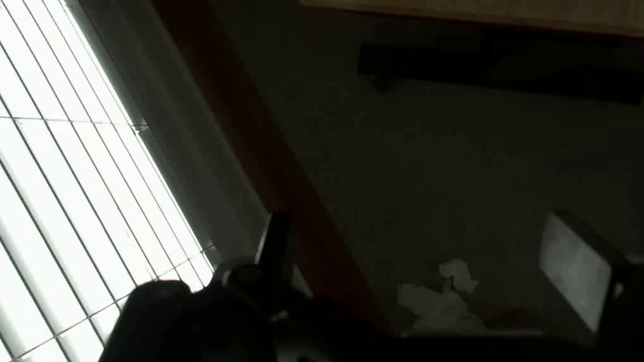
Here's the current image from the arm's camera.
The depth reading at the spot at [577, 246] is 13.6 cm.
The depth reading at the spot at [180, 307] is 10.3 cm.
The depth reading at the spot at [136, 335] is 9.4 cm.
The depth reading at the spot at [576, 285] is 13.7 cm.
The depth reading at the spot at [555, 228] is 15.1 cm.
